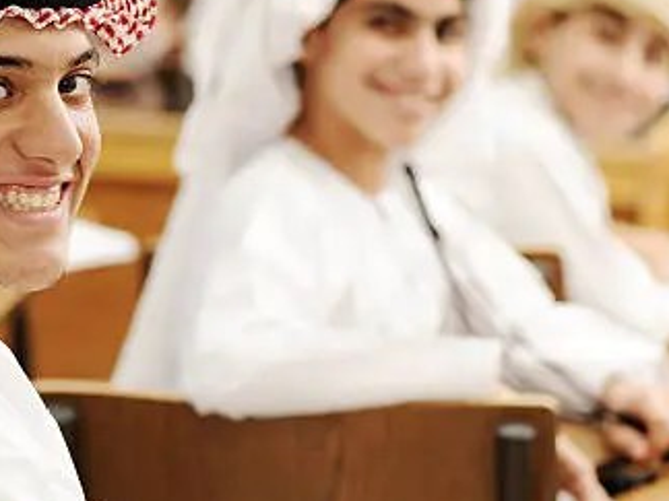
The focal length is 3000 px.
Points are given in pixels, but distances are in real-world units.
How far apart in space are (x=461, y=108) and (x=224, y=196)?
66 cm

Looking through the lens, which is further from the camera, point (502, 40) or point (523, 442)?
point (502, 40)

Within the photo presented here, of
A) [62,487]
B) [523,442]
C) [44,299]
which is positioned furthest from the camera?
[44,299]

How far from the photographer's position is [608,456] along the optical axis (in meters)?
3.72

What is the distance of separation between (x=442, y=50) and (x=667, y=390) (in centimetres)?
53

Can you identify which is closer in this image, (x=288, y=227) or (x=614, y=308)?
(x=288, y=227)

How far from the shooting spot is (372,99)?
3826 mm

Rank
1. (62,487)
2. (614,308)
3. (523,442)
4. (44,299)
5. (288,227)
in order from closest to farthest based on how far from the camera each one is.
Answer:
(62,487), (523,442), (288,227), (614,308), (44,299)

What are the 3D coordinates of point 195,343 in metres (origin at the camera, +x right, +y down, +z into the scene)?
(-0.16, 0.10, 3.35)

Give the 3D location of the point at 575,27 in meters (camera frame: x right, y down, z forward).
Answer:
(0.46, -0.42, 5.73)

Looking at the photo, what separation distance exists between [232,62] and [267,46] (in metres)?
0.07

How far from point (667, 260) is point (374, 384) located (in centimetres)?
183

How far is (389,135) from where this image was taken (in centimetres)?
384

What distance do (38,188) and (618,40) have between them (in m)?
3.55

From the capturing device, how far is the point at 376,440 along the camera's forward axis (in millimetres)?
3031

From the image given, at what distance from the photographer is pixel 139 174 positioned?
620 cm

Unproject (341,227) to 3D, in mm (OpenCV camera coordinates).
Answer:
(9, -29, 3835)

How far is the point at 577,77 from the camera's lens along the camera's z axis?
567 cm

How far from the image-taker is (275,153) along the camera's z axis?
3.83 meters

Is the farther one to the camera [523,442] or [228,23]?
[228,23]

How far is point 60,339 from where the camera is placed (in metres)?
5.56

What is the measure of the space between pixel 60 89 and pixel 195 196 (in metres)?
1.59

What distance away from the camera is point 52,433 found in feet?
7.31
